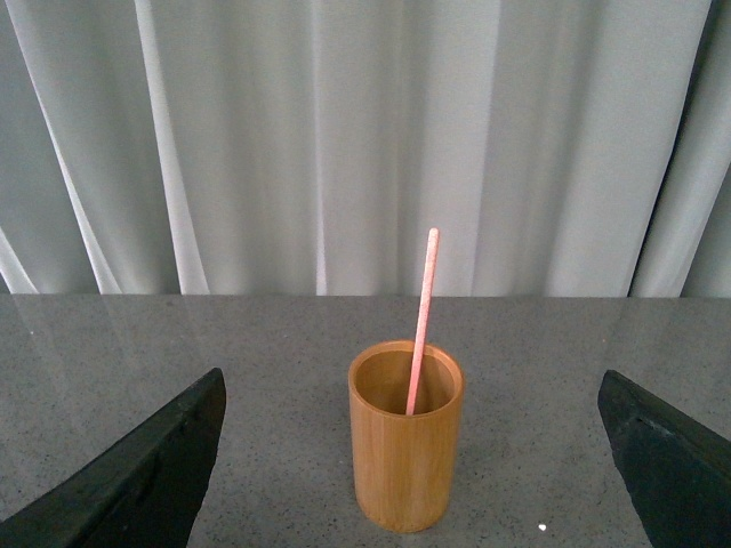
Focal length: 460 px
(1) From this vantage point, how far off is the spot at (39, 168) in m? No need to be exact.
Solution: approx. 0.60 meters
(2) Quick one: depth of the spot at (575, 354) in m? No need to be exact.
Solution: approx. 0.55 meters
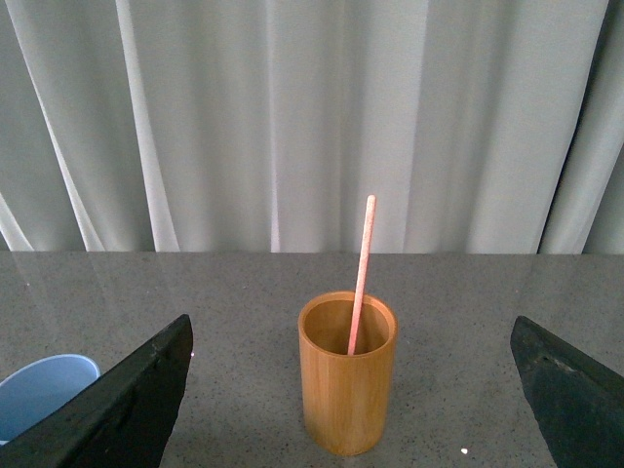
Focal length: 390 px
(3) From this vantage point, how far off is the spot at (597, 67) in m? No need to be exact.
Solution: approx. 0.54 meters
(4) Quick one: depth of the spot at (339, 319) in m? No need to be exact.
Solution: approx. 0.37 meters
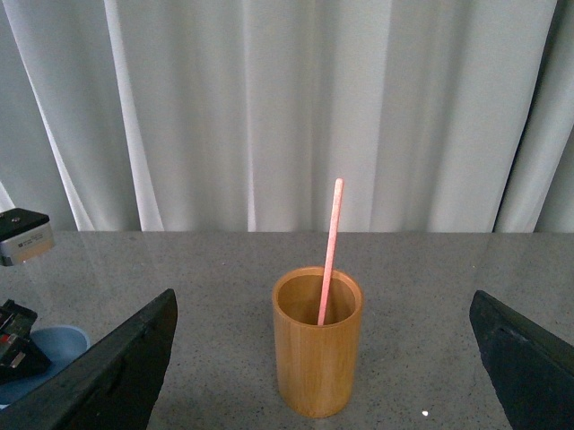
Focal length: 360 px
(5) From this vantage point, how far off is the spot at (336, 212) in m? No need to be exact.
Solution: approx. 0.35 meters
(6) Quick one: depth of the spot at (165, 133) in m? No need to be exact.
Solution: approx. 0.57 meters
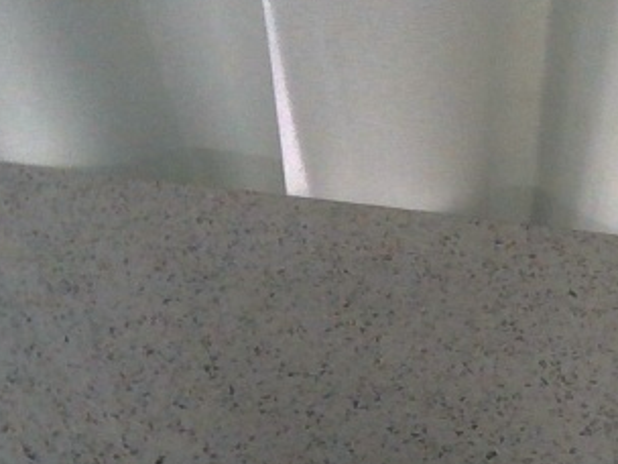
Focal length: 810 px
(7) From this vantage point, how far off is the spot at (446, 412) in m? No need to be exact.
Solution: approx. 0.31 meters
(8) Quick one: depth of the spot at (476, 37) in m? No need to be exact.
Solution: approx. 0.33 meters
